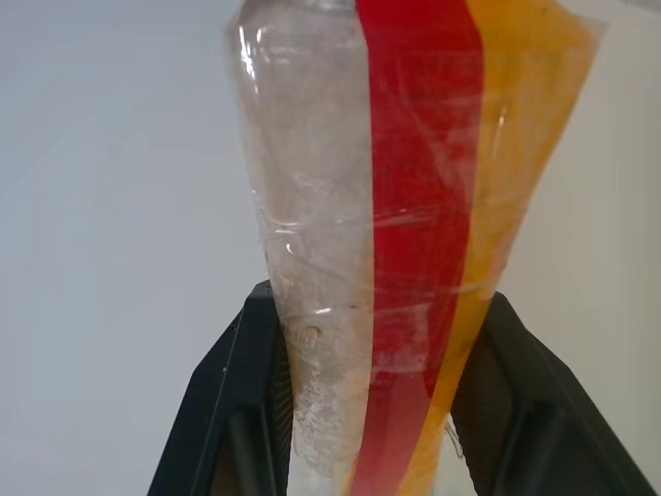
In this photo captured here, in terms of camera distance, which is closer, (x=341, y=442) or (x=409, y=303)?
(x=409, y=303)

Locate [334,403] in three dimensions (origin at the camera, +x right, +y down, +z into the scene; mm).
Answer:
(0, 30, 79)

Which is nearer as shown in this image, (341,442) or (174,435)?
(174,435)

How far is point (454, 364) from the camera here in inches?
2.73

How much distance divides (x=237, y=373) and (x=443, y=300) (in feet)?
0.112

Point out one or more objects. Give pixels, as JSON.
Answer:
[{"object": "squeezed bottle", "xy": [392, 207]}]

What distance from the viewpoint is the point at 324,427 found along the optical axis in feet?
0.282

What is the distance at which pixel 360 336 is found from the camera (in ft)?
0.222

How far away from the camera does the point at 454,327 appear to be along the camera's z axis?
65 millimetres

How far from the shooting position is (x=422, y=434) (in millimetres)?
79

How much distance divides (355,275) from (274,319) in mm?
18

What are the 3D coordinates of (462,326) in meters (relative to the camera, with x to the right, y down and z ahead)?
(0.021, 0.012, 0.066)

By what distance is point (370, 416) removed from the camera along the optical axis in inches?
3.03

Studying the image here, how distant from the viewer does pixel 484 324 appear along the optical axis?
67mm

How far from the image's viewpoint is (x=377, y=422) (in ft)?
0.254

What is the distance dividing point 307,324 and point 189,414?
2.3 cm
